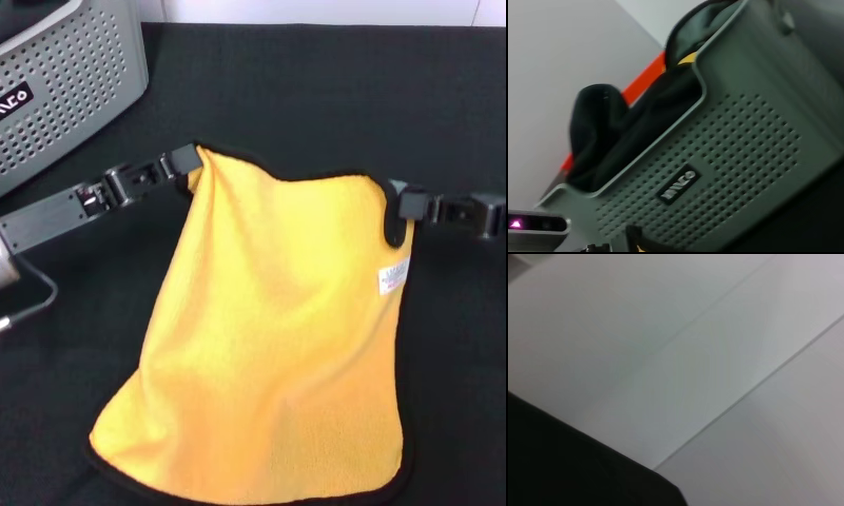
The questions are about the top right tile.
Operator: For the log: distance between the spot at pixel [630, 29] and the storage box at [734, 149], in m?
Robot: 0.449 m
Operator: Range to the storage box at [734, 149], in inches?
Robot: 19.8 in
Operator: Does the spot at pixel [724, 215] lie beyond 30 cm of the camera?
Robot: yep
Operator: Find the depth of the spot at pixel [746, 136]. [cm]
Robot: 49.6 cm
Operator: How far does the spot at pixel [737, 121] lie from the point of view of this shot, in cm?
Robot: 49.0 cm
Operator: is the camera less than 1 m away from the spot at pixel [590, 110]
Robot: yep
